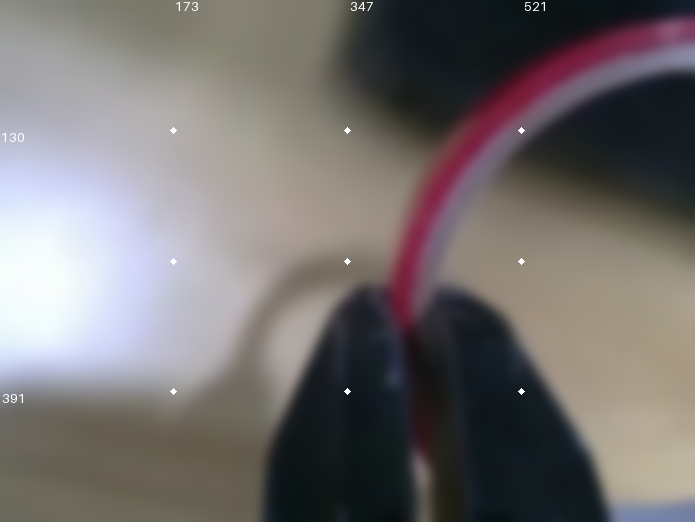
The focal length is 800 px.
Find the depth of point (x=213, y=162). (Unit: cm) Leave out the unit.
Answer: 23.7
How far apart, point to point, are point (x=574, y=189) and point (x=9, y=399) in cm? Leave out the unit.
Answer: 19.5
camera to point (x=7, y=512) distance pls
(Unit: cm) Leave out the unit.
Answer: 20.3
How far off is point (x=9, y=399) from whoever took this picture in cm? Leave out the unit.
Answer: 20.7
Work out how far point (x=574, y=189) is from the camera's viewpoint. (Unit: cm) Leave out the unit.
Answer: 28.4
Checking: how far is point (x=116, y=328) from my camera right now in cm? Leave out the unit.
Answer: 22.0
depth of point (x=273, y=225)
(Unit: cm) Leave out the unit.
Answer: 24.1
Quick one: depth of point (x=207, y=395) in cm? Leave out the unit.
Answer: 22.6
